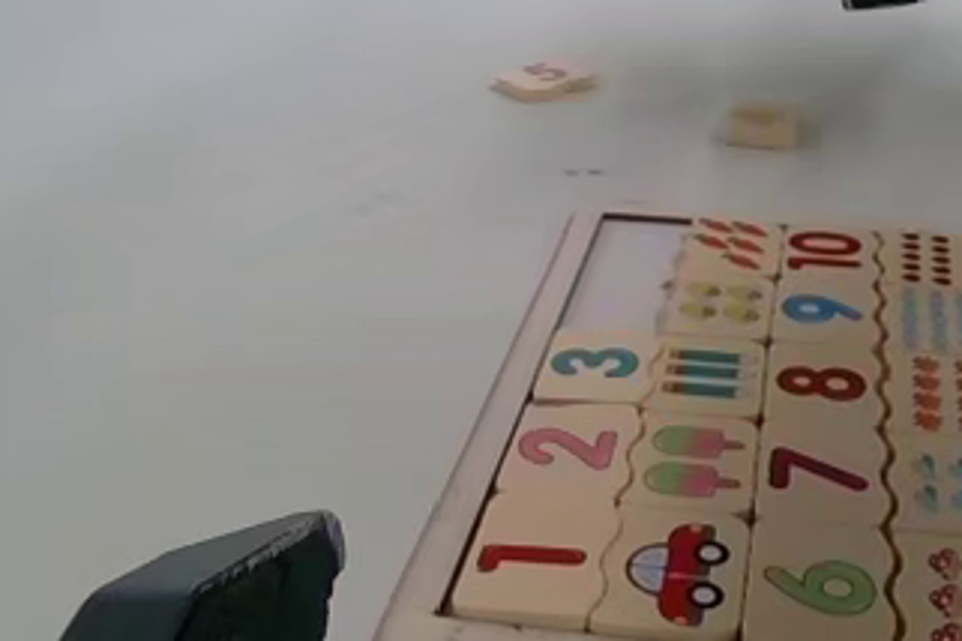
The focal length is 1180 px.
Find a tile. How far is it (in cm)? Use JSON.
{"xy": [678, 567], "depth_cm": 23.2}
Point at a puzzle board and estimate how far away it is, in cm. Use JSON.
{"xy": [765, 483], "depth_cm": 25.4}
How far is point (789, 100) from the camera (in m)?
0.467
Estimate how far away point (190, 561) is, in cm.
8.1
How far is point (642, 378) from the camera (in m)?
0.287
